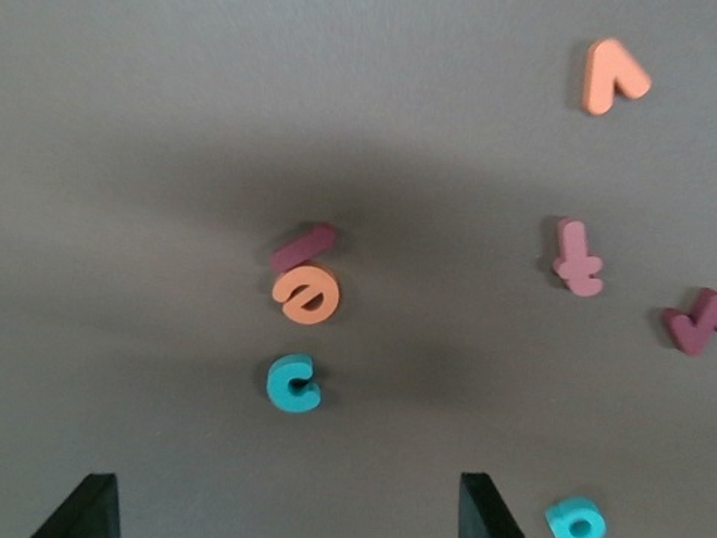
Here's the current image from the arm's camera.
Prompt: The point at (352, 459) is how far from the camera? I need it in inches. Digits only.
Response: 10.5

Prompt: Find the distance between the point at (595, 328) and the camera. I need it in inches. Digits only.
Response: 9.9

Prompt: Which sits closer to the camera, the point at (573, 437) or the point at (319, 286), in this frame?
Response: point at (319, 286)

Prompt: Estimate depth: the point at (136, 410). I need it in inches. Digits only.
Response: 9.9

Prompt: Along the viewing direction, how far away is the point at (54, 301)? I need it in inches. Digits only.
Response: 9.2

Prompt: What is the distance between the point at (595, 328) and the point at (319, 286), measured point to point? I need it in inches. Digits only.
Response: 4.7

